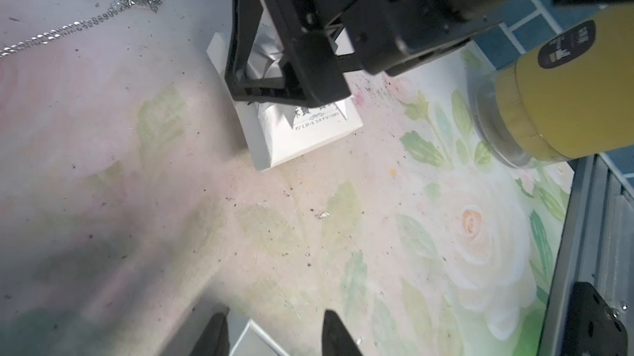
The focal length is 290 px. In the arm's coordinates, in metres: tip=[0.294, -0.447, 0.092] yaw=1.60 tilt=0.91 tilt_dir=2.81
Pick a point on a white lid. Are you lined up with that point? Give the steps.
White lid: at (299, 128)
Where the gripper would land if lowered vertically: (217, 297)
Offset right in the image ~ 0.032 m
Offset up in the image ~ 0.084 m
Image right, in the arm's axes = (cos(yaw), sin(yaw)) = (cos(1.60), sin(1.60)) = (-0.029, 1.000)
Image up, in the arm's axes = (-sin(yaw), cos(yaw)) = (-1.000, -0.029)
Move = offset right * image right + offset up * image up = 0.032 * (-0.029, 1.000) + 0.084 * (-1.000, -0.029) = (-0.085, 0.030) m
New position = tip + move = (0.294, -0.447) + (-0.085, 0.030) = (0.209, -0.417) m
Length of the move = sqrt((-0.085)**2 + 0.030**2) = 0.090 m
Lined up (within 0.02 m)? 0.090 >= 0.02, so no
